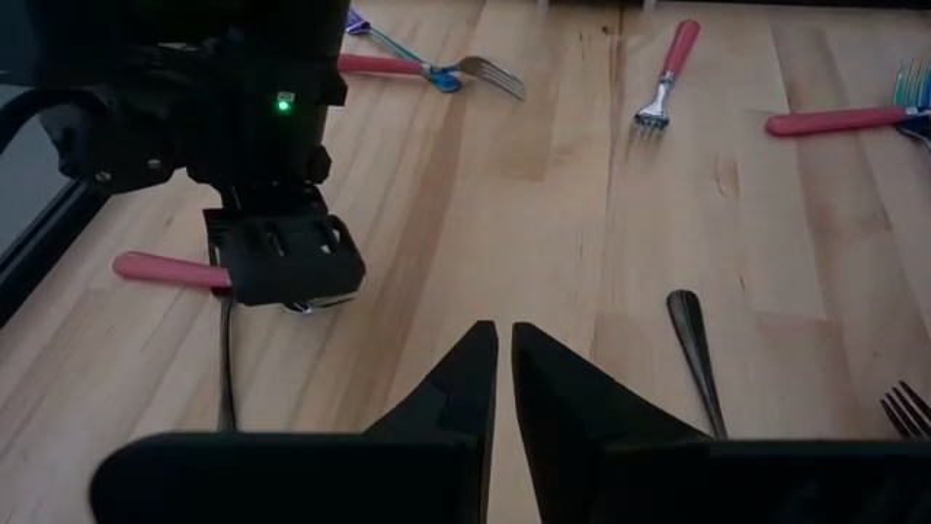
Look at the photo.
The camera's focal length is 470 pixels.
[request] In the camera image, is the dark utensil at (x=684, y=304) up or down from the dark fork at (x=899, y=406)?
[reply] Up
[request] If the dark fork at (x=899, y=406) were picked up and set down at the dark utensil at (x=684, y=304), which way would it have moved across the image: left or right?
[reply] Left
